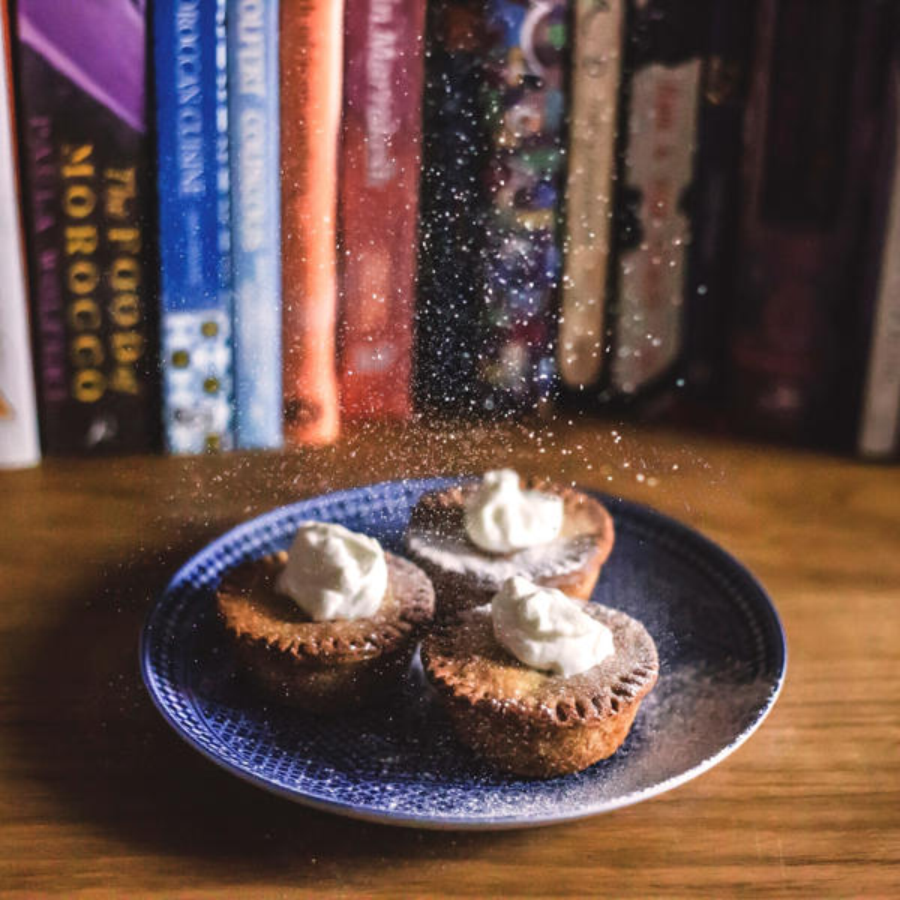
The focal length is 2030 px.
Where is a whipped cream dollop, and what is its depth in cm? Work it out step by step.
Location: (548, 629)
Opposite edges: (492, 600), (605, 657)
Span in pixels = √((605 − 492)² + (657 − 600)²) = 127 px
Real span ≈ 4.1 cm
Distance from the camera = focal length × real span / span in pixels = 2030 × 4.1 / 127 = 65.5 cm
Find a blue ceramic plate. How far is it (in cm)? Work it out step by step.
Location: (416, 732)
Opposite edges: (155, 696), (780, 669)
Span in pixels = √((780 − 155)² + (696 − 669)²) = 626 px
Real span ≈ 21.1 cm
Distance from the camera = focal length × real span / span in pixels = 2030 × 21.1 / 626 = 68.4 cm
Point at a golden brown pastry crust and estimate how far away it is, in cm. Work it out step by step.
Location: (539, 699)
Opposite edges: (431, 681), (641, 699)
Span in pixels = √((641 − 431)² + (699 − 681)²) = 211 px
Real span ≈ 6.8 cm
Distance from the camera = focal length × real span / span in pixels = 2030 × 6.8 / 211 = 65.4 cm
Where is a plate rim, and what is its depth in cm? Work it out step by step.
Location: (462, 822)
Opposite edges: (143, 674), (782, 678)
Span in pixels = √((782 − 143)² + (678 − 674)²) = 639 px
Real span ≈ 19.1 cm
Distance from the camera = focal length × real span / span in pixels = 2030 × 19.1 / 639 = 60.7 cm
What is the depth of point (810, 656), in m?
0.744
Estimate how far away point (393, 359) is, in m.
0.836
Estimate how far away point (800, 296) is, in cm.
88.8
